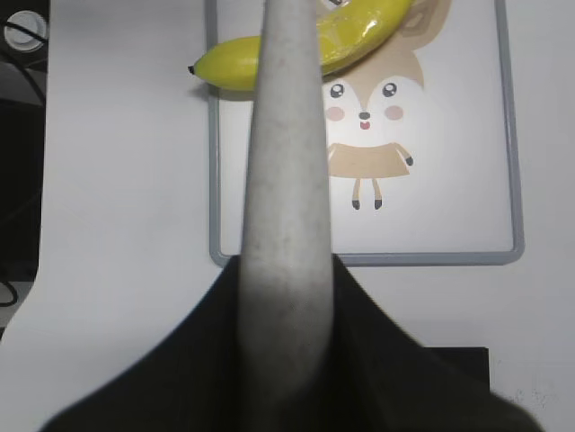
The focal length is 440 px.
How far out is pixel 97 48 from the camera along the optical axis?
329 millimetres

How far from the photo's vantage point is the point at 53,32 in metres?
0.330

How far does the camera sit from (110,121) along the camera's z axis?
0.324 m

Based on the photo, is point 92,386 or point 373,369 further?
point 92,386

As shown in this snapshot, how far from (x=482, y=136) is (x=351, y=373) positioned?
11.20 inches

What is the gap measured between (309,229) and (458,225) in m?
0.250

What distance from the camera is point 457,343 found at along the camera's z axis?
307mm

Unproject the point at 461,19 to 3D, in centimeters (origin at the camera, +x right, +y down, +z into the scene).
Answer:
(12.5, -13.1, 32.3)

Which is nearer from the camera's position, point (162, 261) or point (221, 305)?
point (221, 305)

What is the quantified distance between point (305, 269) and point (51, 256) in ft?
0.947

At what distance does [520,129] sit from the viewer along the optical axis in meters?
0.317

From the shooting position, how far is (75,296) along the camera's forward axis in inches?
12.33

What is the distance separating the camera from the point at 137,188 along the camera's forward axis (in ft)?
1.047

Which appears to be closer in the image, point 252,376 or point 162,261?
point 252,376

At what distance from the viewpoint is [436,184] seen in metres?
0.312

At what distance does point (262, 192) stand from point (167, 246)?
24.2 centimetres

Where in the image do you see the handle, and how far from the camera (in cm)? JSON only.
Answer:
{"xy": [287, 180], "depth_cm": 8.9}

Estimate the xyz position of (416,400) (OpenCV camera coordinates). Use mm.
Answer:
(17, 27, 60)
